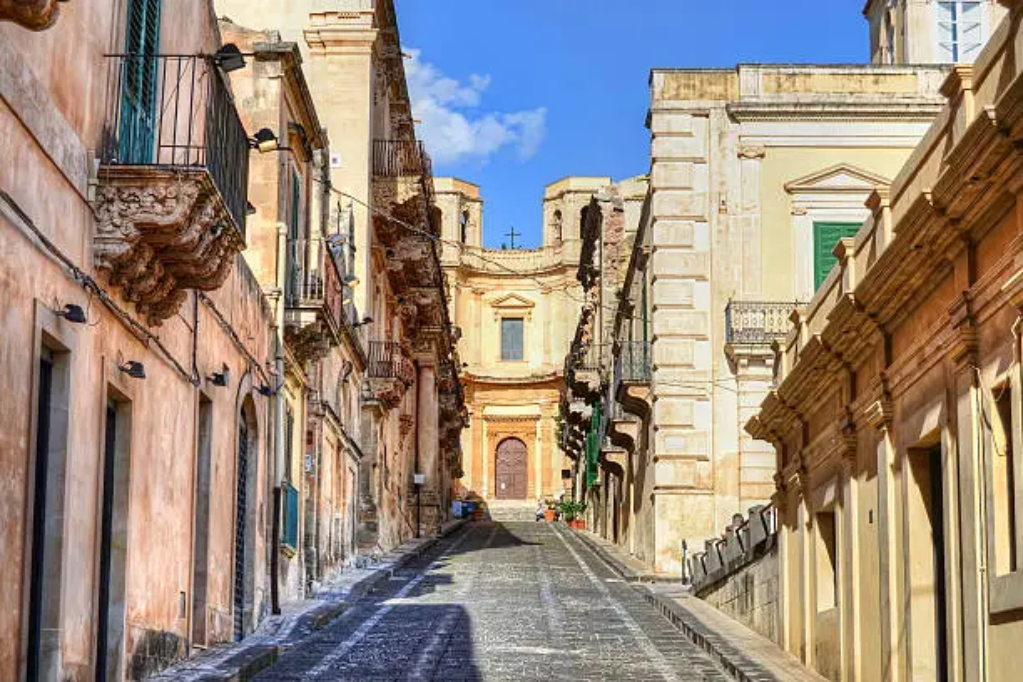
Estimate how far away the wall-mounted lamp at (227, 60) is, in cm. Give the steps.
Edges: (222, 45), (242, 68)
Real size ~ 24.5 cm
Size in the image = sqrt((242 - 222)**2 + (68 - 45)**2) = 30 px
Focal length ~ 1720 px
Distance = focal length * real size / size in the image = 1720 * 24.5 / 30 = 1404.7 cm
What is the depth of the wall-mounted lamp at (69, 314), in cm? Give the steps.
Edges: (54, 310), (86, 318)
Real size ~ 20.5 cm
Size in the image = sqrt((86 - 54)**2 + (318 - 310)**2) = 33 px
Distance = focal length * real size / size in the image = 1720 * 20.5 / 33 = 1068.5 cm
